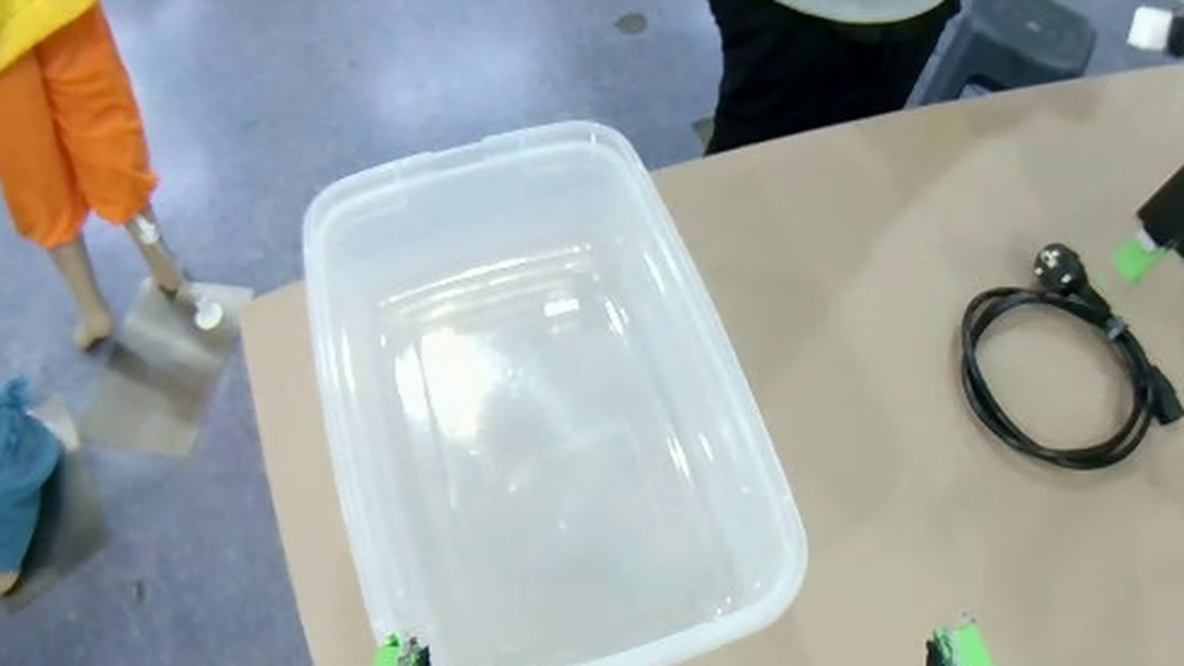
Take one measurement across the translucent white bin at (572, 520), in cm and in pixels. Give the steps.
True span ≈ 21.3 cm
Edge pixels: (337, 477), (731, 348)
Span in the image = √((731 − 337)² + (477 − 348)²) = 415 px
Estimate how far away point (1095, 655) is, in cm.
51.4
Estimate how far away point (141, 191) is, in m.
1.326
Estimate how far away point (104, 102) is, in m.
1.156
